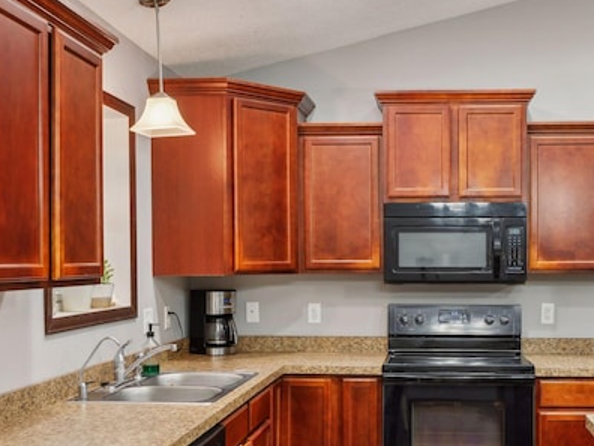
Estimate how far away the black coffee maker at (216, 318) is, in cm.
351.2
